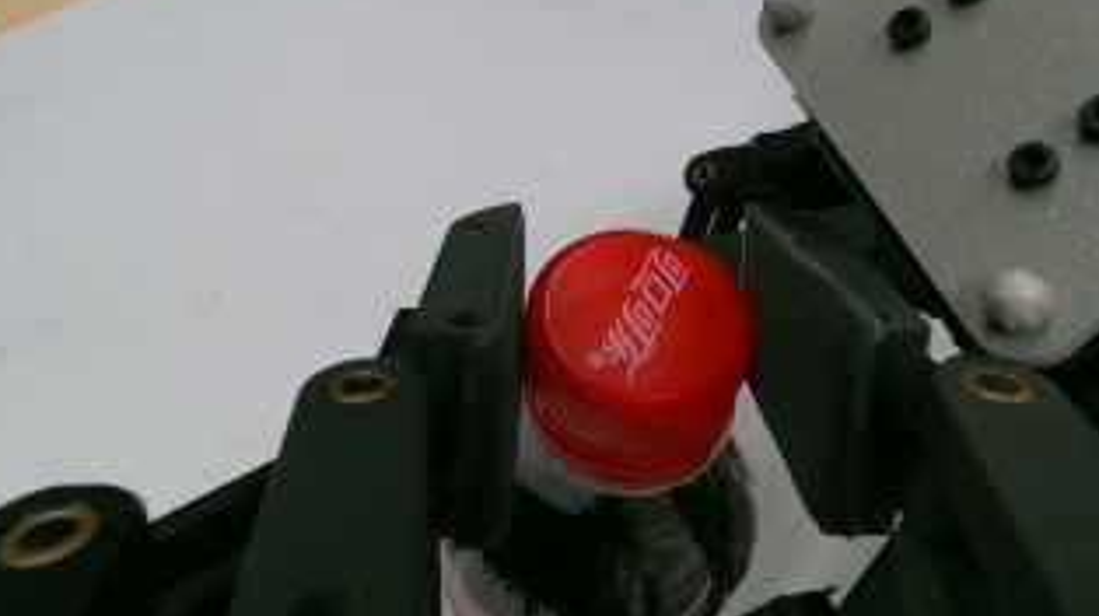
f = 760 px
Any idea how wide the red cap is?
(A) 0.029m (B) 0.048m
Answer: A
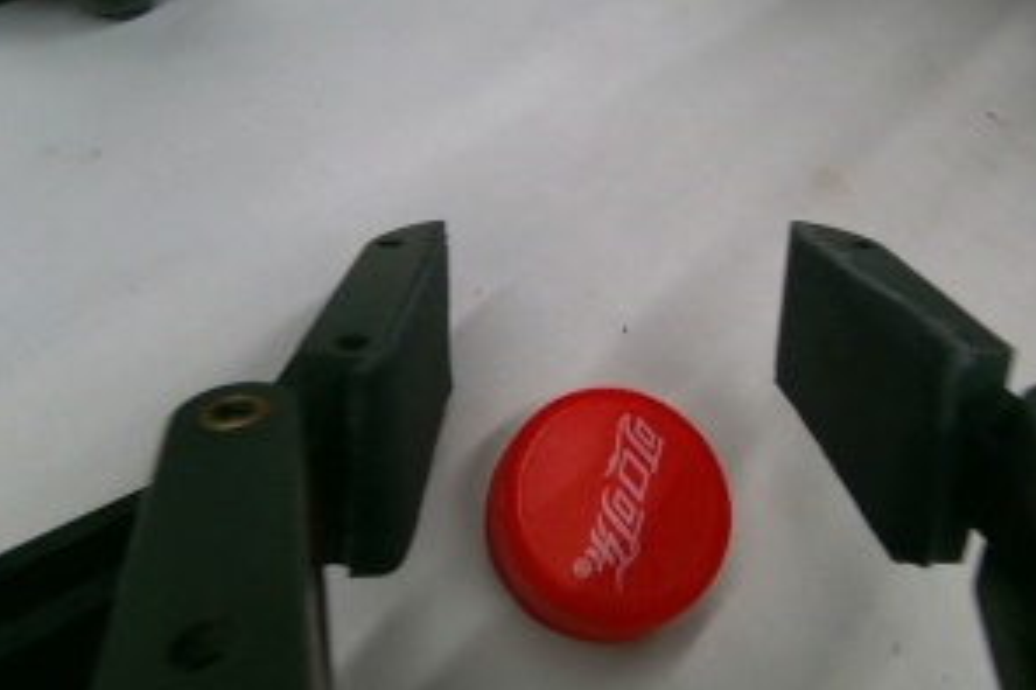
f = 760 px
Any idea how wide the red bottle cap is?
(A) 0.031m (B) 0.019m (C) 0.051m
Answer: A
